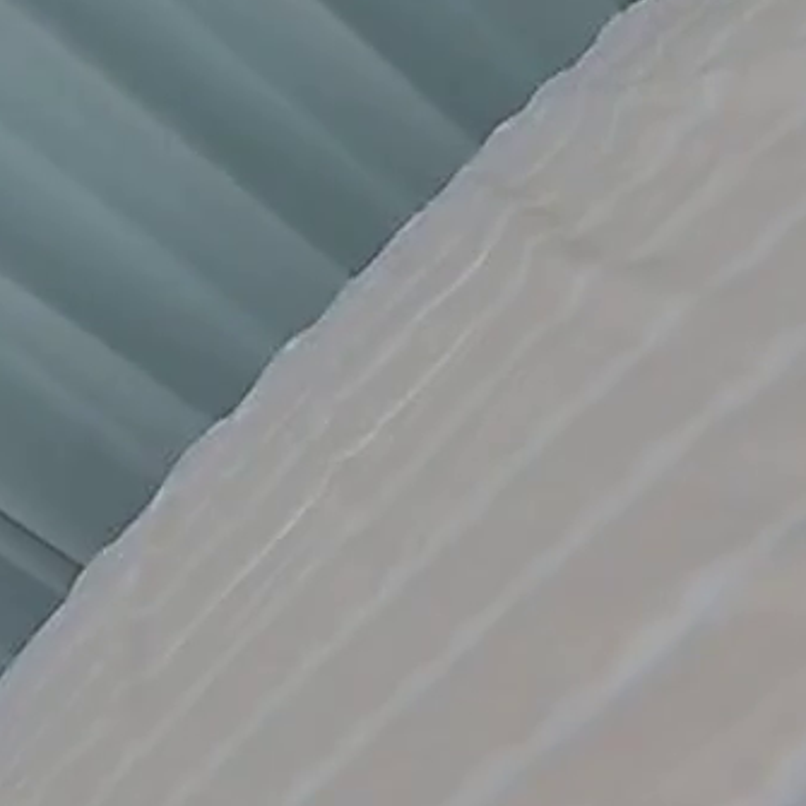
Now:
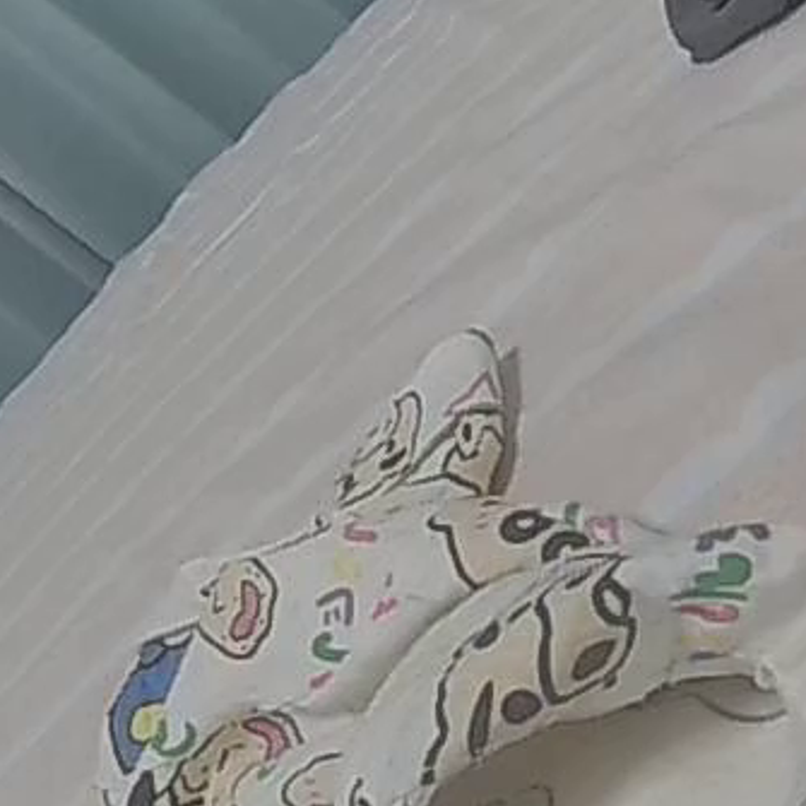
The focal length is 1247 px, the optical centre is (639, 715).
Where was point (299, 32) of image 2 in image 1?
[301, 300]
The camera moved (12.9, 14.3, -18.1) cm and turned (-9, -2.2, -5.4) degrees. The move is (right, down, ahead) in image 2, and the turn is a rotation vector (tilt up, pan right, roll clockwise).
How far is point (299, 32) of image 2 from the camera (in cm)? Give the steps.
Match in image 1: (301, 300)
Lens distortion: too large to triangulate
Depth ~ 125.7 cm
